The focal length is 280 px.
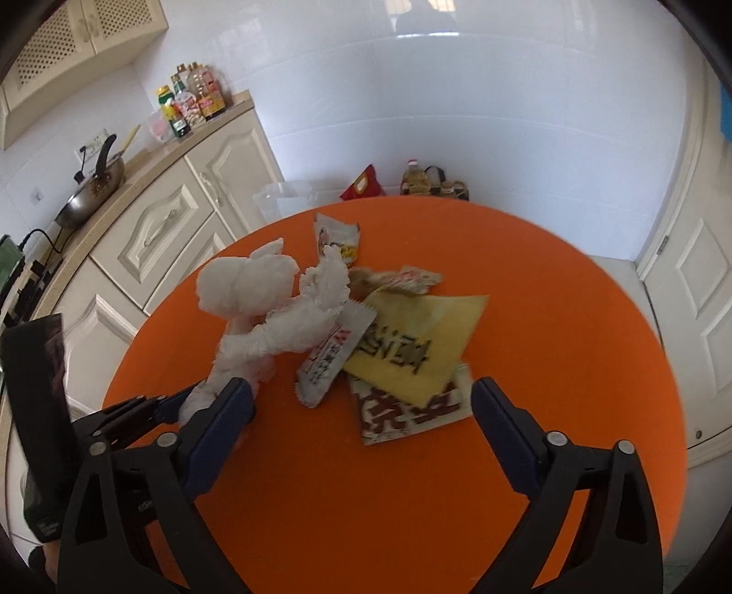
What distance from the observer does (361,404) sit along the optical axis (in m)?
0.16

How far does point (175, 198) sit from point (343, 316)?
30.56 inches

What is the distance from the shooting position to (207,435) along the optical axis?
0.07m

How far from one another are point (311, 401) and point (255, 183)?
40.64 inches

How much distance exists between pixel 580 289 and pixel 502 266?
7.5 centimetres

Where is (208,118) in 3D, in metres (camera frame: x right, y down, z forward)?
(-0.553, -0.679, 0.768)

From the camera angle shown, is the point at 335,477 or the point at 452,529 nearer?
the point at 452,529

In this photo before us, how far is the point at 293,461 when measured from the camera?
159 mm

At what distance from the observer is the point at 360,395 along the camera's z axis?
0.543 feet

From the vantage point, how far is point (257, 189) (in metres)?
1.00

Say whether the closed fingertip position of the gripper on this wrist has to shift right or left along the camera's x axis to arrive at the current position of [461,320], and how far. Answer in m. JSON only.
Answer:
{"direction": "right", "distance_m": 0.059}

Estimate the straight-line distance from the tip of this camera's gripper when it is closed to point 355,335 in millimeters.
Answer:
50

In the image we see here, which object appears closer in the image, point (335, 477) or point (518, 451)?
point (518, 451)

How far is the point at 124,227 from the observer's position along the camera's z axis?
516 millimetres

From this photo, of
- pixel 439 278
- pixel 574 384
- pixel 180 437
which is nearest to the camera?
pixel 180 437

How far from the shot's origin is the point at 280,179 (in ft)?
3.69

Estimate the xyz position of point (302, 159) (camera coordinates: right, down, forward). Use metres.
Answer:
(-0.233, -0.591, 1.047)

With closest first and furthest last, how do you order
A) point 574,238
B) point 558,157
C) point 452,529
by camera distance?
point 452,529, point 558,157, point 574,238

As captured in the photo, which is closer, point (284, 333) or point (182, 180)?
point (284, 333)

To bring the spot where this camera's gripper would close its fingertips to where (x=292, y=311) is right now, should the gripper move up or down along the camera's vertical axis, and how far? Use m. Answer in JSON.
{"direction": "up", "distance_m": 0.031}

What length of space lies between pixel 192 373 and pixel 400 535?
0.22 meters

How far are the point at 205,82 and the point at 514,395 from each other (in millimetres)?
1224

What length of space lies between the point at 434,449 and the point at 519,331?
0.10 meters

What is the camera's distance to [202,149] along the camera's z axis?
2.331 feet

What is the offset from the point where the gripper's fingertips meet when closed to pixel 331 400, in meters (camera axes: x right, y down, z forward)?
(-0.019, 0.029, 0.050)

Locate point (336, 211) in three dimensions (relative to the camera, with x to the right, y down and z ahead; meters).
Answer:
(-0.025, -0.105, 0.314)

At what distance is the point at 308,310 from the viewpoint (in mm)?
162
